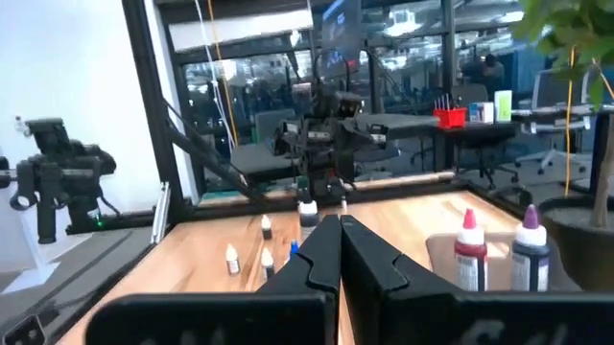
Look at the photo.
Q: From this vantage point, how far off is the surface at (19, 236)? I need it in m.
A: approx. 2.51 metres
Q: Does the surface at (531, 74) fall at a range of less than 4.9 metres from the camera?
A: yep
